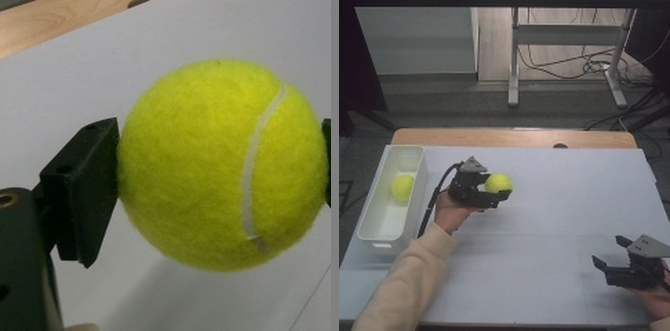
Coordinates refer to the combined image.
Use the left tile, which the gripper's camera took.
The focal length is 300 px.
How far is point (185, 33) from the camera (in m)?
0.310
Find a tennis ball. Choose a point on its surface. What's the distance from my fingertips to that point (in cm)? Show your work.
Where the fingertips would meet: at (213, 152), depth ≈ 10.8 cm
Tennis ball: at (221, 162), depth ≈ 8.1 cm
Forward = object depth − fingertip depth = 8.1 − 10.8 = -2.7 cm
Right of the fingertips ≈ 0.1 cm
Down from the fingertips ≈ 0.4 cm
Distance = √(forward² + right² + down²) = √((-2.7)² + 0.1² + 0.4²) = 2.7 cm
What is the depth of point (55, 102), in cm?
23.6
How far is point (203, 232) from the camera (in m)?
0.086
